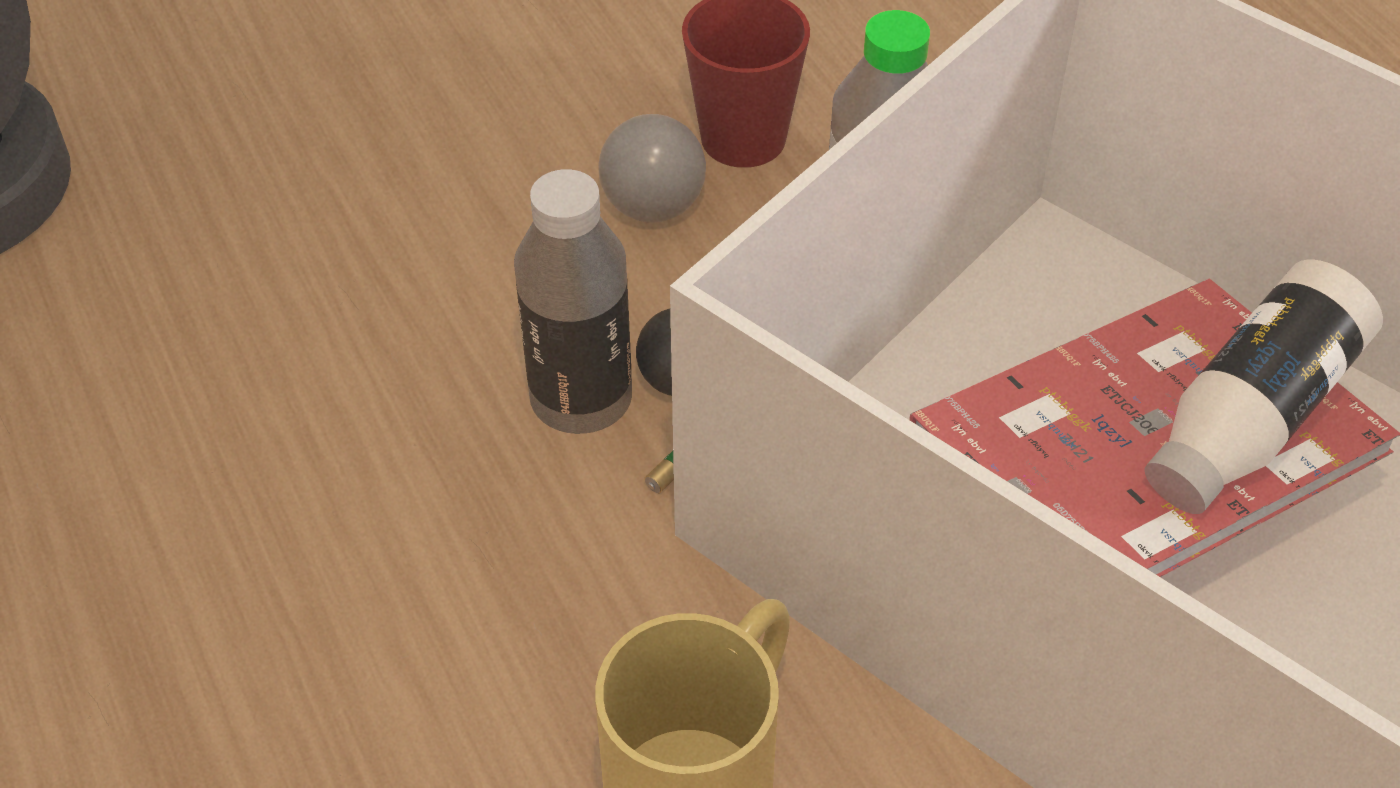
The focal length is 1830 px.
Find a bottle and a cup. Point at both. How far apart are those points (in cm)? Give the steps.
Bottle: at (573, 307), depth ≈ 81.5 cm
Cup: at (740, 97), depth ≈ 95.5 cm
Offset in the image plane ≈ 14.0 cm
Depth offset = 95.5 - 81.5 = 14.0 cm
Total distance = sqrt(offset in the image plane^2 + depth offset^2) = sqrt(14.0^2 + 14.0^2) = 19.8 cm
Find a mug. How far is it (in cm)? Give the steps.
Location: (692, 701)
Edge pixels: (595, 693), (778, 693)
Apparent span = 778 - 595 = 183 px
Physical span ≈ 7.0 cm
Depth = focal length * physical span / apparent span = 1830 * 7.0 / 183 = 70.0 cm
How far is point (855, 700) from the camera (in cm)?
79.2
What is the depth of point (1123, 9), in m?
0.867
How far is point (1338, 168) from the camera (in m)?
0.840
